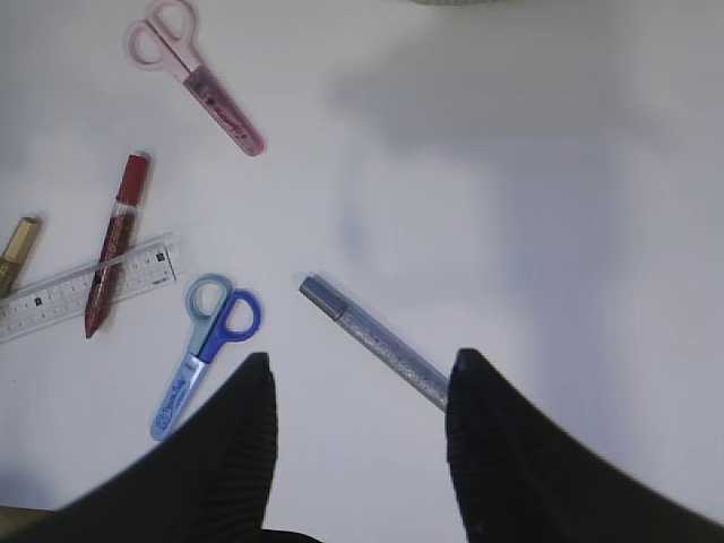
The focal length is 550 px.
The spot at (707, 266) sits 31.9 cm from the camera.
The depth of the spot at (631, 326) is 32.9 cm.
In this image, the depth of the spot at (690, 333) is roughly 32.3 cm.
The spot at (156, 117) is at a depth of 38.2 cm.
Between the spot at (457, 75) and the spot at (145, 367), the one that comes first in depth is the spot at (457, 75).
The spot at (236, 362) has a depth from the camera of 38.2 cm.
